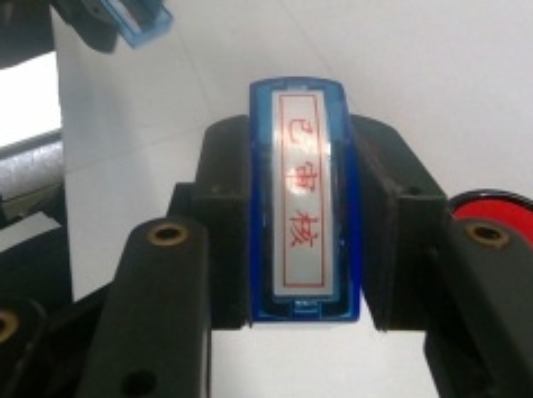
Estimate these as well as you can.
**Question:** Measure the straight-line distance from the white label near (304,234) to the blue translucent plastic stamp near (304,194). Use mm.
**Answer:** 7 mm.

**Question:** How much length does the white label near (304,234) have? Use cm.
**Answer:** 3.9 cm.

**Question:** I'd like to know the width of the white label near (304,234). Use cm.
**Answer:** 1.0 cm.

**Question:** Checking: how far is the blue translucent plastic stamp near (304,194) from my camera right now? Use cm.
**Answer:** 8.9 cm.

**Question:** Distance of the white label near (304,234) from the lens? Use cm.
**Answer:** 8.7 cm.

